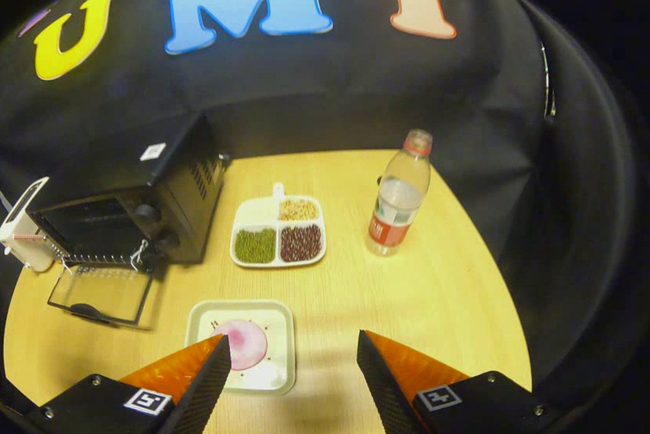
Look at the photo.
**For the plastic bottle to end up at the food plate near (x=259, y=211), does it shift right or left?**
Left.

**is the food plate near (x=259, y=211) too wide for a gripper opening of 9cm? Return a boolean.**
True

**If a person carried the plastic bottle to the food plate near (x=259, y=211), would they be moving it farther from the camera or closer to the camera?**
Farther.

